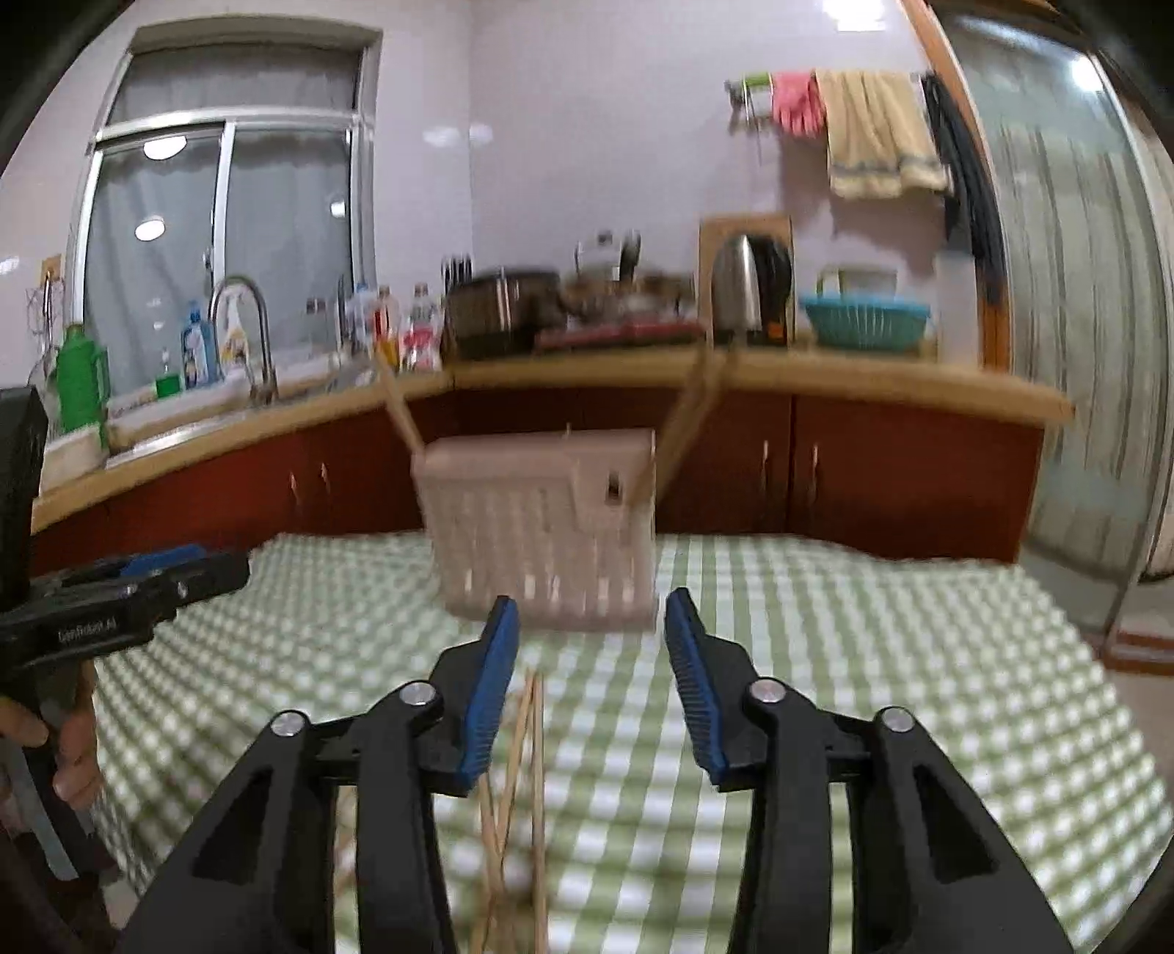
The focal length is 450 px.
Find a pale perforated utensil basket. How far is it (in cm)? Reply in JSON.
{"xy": [532, 518], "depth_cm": 32.2}
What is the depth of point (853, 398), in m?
0.51
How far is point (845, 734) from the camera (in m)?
0.07
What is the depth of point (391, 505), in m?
0.89
